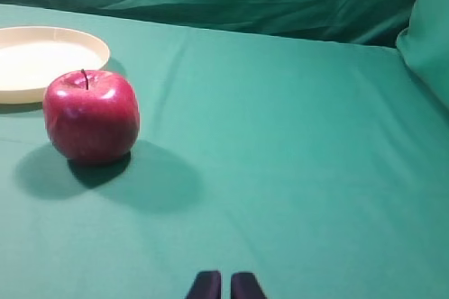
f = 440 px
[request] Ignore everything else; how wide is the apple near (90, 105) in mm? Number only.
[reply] 73
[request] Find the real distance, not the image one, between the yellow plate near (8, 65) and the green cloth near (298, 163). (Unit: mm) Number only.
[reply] 359
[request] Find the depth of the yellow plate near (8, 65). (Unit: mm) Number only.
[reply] 523
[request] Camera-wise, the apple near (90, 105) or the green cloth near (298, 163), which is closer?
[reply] apple
